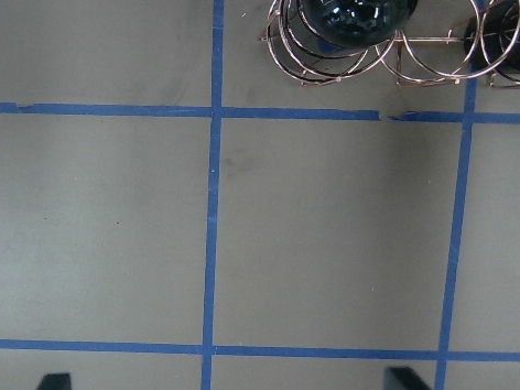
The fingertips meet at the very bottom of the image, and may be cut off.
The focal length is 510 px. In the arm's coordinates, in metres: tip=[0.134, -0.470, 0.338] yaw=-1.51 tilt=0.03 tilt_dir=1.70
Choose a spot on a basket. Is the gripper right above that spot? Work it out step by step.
Basket: at (430, 53)
Spot straight below the gripper: (209, 220)
Offset right in the image ≈ 0.207 m
Offset up in the image ≈ 0.154 m
Image right, in the arm's axes = (cos(yaw), sin(yaw)) = (cos(-1.51), sin(-1.51)) = (0.061, -0.998)
Image up, in the arm's axes = (-sin(yaw), cos(yaw)) = (0.998, 0.061)
Move = offset right × image right + offset up × image up = 0.207 × (0.061, -0.998) + 0.154 × (0.998, 0.061) = (0.166, -0.197) m
Target = tip + move = (0.134, -0.470) + (0.166, -0.197) = (0.300, -0.667) m
Length of the move = √(0.166² + (-0.197)²) = 0.258 m
Lined up (within 0.02 m)? 0.258 ≥ 0.02, so no
